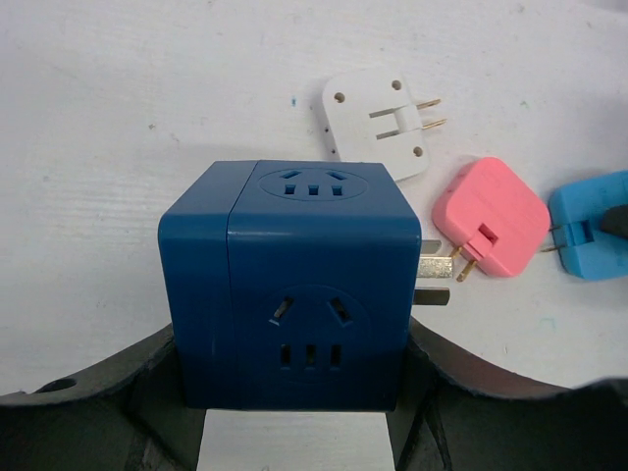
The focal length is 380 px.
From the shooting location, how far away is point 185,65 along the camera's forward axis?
8.03 inches

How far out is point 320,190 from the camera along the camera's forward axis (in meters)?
0.10

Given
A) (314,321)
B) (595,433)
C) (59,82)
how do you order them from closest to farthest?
1. (595,433)
2. (314,321)
3. (59,82)

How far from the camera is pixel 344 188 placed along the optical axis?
10.4 centimetres

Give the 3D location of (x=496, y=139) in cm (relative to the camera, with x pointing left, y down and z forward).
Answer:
(-11.5, -6.5, 24.9)

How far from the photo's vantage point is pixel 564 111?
266 mm

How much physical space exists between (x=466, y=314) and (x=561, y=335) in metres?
0.07

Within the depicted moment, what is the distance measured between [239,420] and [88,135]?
16.5 centimetres

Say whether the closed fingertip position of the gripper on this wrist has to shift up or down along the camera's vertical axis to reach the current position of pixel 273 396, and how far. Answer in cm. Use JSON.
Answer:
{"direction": "down", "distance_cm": 1.7}

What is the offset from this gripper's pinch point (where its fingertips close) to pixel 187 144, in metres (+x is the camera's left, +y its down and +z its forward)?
(0.062, -0.074, 0.053)

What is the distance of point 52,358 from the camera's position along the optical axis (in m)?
0.18

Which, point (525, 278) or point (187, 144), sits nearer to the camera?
point (187, 144)

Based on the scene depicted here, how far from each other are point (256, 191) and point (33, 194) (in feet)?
0.48

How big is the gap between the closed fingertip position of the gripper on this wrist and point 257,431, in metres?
0.10

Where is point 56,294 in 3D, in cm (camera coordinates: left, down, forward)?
(12.7, 2.7, 18.2)

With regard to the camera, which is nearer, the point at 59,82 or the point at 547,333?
the point at 59,82

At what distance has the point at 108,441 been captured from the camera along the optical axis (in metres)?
0.06

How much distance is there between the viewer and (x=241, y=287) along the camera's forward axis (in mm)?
87

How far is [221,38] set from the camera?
210 millimetres

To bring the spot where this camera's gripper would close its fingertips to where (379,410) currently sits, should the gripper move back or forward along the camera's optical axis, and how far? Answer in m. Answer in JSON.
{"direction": "back", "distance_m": 0.042}

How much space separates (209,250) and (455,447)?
2.41 inches

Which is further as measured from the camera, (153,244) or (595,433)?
(153,244)

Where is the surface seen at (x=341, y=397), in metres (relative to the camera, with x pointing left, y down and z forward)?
(-0.006, 0.043, 0.102)

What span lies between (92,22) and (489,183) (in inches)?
9.19

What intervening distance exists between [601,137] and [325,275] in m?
0.29

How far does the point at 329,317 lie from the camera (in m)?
0.09

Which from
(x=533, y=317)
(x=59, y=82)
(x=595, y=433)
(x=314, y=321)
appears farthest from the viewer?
(x=533, y=317)
